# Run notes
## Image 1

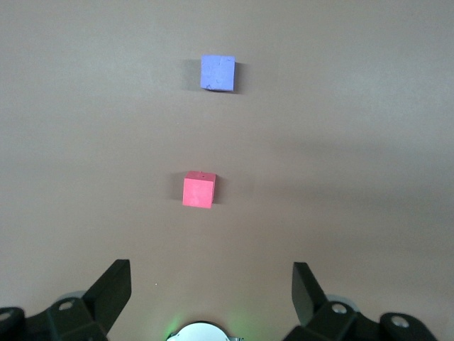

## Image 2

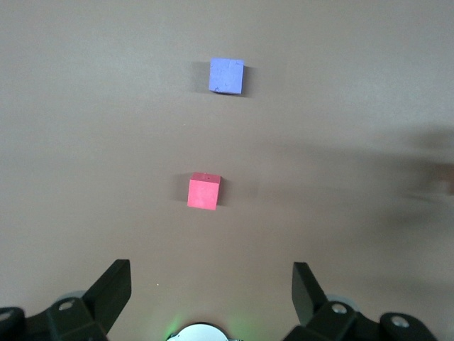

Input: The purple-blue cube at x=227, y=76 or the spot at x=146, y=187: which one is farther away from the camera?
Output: The spot at x=146, y=187.
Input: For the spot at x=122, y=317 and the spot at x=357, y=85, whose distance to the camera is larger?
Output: The spot at x=122, y=317.
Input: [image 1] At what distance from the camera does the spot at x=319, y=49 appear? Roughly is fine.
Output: 21 inches.
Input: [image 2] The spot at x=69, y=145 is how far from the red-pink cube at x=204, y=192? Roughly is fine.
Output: 13 inches.
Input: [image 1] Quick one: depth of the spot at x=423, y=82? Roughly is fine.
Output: 22 inches.
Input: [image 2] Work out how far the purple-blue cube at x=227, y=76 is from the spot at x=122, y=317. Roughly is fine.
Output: 26 inches.
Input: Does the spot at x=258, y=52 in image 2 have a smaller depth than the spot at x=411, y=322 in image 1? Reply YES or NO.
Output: NO.
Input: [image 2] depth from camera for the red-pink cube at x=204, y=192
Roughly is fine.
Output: 22 inches.
